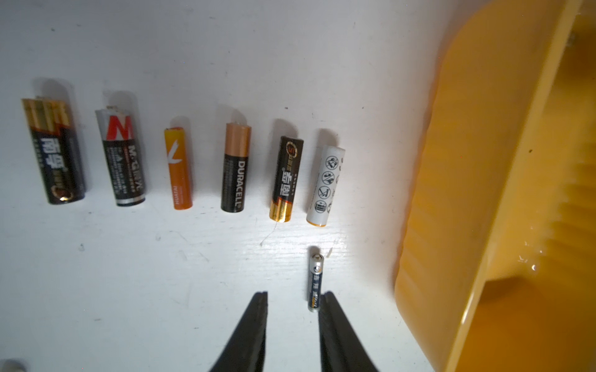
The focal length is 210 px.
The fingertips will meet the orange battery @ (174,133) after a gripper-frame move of 6 cm left, 6 cm up and 5 cm forward.
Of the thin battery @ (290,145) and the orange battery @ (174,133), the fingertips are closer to the thin battery.
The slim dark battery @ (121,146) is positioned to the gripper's left.
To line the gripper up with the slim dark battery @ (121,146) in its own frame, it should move 9 cm left and 6 cm up.
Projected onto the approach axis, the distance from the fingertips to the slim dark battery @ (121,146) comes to 4 cm.
